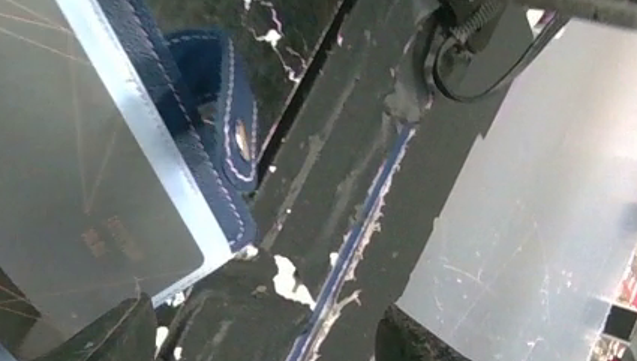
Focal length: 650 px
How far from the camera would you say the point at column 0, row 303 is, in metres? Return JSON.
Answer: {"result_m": 0.145}
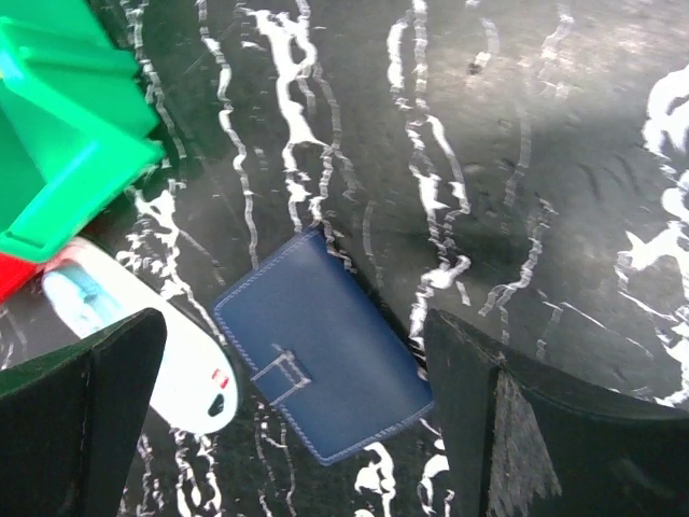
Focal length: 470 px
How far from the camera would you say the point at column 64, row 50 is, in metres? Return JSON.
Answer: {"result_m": 0.197}
